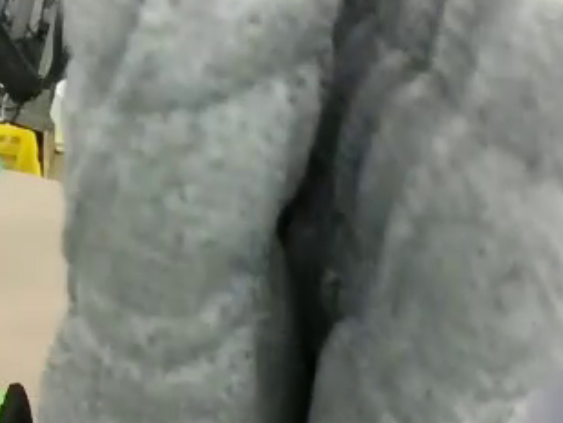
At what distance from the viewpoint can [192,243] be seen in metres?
0.066

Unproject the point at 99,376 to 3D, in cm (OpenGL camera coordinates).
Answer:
(-2.1, -1.9, -7.4)

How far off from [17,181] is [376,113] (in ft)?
2.719

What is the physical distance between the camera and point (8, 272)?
680 mm

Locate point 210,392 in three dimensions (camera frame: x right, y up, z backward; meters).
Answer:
(-0.008, -0.020, -0.073)

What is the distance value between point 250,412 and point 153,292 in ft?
0.063

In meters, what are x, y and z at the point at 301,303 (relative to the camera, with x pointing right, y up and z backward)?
(0.002, -0.011, -0.077)

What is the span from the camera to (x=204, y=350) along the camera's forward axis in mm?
71

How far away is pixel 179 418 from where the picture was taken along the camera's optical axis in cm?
7.3

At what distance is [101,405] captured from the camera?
0.245ft

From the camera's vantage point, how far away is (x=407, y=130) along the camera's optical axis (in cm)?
6.2

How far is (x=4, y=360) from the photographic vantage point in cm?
58.5

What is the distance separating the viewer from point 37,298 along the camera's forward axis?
0.669 m

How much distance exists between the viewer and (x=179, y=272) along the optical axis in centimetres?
6.7
